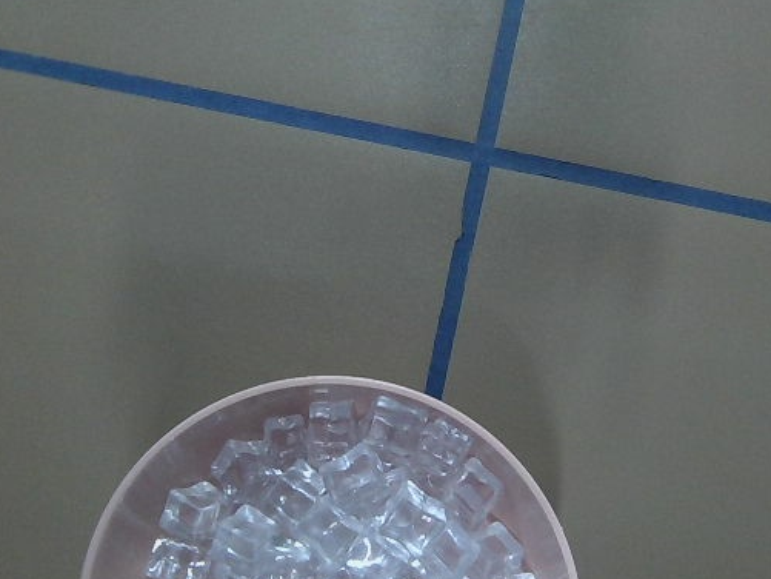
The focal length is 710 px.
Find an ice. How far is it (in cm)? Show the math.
Pixel: (190, 515)
Opposite edges: (183, 538), (201, 482)
Span in pixels = sqrt((201 - 183)^2 + (538 - 482)^2) = 59 px
Physical span ≈ 2.6 cm
Distance = focal length * physical span / span in pixels = 710 * 2.6 / 59 = 31.3 cm
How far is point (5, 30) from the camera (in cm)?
37.8
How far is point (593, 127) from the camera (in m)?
0.375
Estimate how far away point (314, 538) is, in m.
0.323
